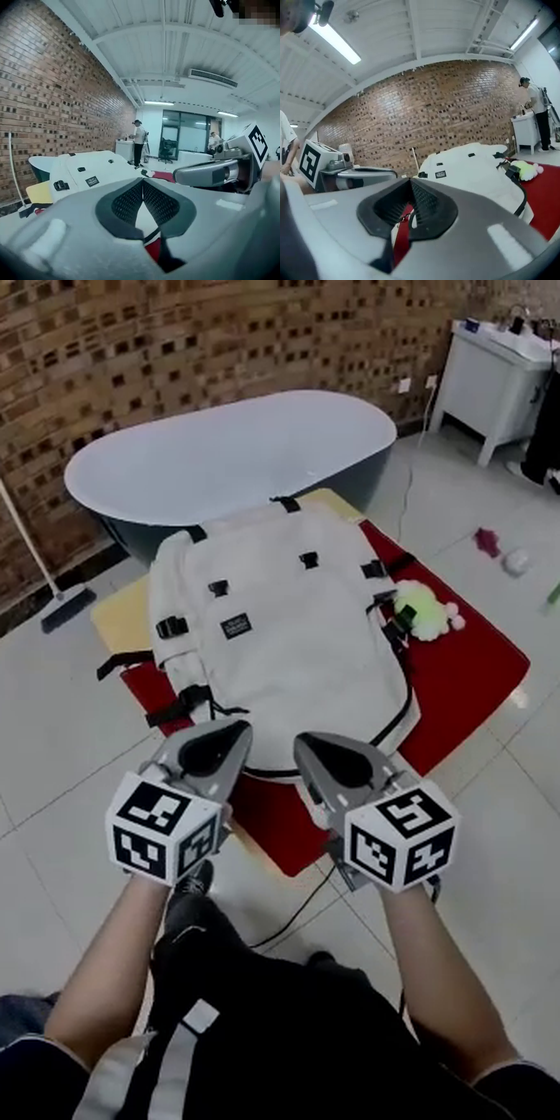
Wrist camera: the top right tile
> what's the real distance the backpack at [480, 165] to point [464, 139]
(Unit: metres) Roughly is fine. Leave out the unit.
1.2
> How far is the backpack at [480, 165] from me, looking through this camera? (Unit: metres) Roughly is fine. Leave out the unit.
0.3
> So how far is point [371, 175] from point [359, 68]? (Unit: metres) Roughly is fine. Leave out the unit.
2.3
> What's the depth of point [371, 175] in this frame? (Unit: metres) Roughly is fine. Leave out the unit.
0.1
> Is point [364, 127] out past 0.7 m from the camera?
yes
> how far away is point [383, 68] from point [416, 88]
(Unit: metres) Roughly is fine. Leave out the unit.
1.1
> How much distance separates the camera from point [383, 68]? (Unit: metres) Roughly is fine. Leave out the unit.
1.5
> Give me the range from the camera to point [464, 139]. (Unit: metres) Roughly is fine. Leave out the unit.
1.4
